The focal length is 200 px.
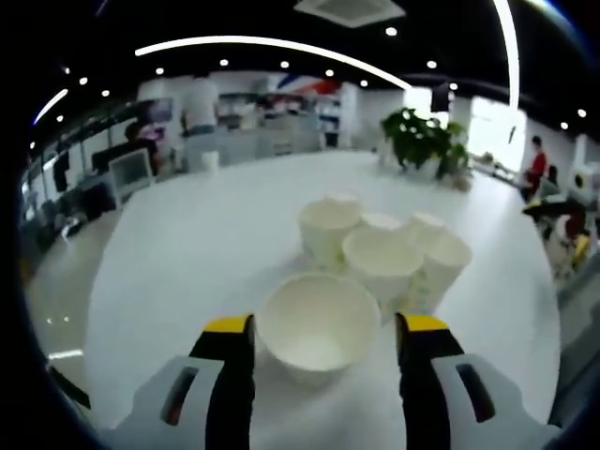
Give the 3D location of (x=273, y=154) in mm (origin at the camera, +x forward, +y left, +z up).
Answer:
(974, 242, 397)

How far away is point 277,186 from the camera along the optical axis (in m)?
0.565

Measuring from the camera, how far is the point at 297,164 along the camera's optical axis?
2.711 feet

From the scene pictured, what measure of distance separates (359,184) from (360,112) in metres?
6.221

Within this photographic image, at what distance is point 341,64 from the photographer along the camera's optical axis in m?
4.281

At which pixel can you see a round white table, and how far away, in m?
(187, 253), 0.278 m

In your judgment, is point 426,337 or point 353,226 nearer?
point 426,337

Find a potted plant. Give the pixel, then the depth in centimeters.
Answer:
(422, 137), 60.6 centimeters

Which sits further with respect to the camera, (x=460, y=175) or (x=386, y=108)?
(x=386, y=108)

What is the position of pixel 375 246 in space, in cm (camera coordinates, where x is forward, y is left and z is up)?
(18.3, -5.3, -1.5)

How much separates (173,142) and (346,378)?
3.003 meters

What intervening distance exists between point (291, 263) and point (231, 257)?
0.094 m

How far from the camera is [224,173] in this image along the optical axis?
0.706 meters

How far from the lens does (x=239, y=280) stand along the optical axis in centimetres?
24.1

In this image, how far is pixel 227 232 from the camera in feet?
1.115

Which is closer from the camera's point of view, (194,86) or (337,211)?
(337,211)

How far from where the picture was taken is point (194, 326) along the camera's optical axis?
171 millimetres

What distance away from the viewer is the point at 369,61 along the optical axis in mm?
3435

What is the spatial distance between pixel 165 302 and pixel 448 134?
90.5cm
